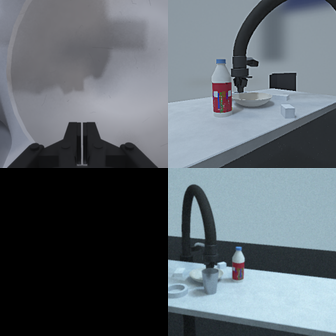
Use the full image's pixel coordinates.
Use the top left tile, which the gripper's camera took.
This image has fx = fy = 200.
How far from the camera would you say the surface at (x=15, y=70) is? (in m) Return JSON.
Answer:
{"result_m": 0.134}
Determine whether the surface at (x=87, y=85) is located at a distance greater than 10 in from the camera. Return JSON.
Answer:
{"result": false}
